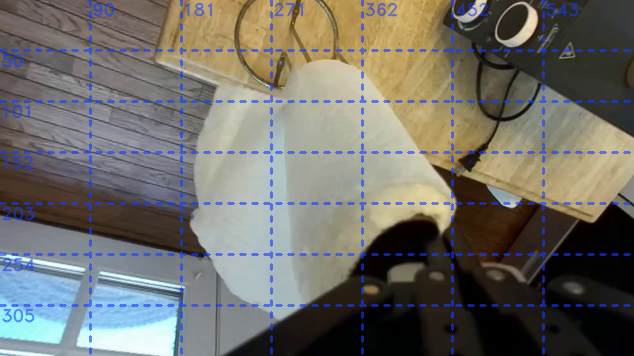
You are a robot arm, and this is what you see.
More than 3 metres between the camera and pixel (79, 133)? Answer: no
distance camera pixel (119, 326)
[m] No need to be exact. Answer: 1.5
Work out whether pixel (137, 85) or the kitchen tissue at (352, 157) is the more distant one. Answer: pixel (137, 85)
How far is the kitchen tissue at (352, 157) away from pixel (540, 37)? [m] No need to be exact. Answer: 0.4
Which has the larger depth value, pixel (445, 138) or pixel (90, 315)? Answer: pixel (90, 315)
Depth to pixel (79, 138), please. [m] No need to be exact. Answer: 1.6
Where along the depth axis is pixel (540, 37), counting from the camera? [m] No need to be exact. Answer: 0.4
